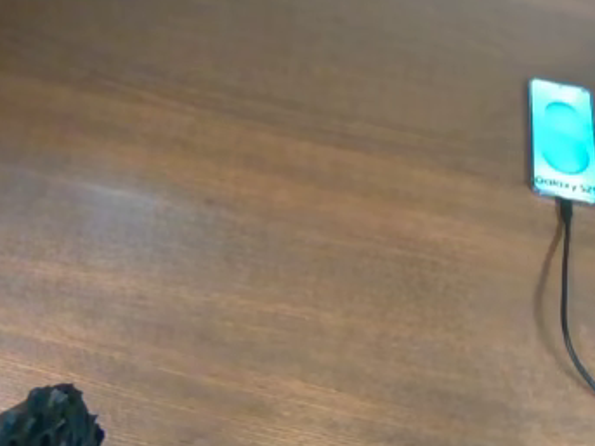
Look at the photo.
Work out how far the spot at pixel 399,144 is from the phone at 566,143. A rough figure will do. 17 cm.
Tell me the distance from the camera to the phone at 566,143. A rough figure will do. 54 cm.
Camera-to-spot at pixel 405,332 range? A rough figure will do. 45 cm.
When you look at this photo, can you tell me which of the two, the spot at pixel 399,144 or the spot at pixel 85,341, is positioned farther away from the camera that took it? The spot at pixel 399,144.
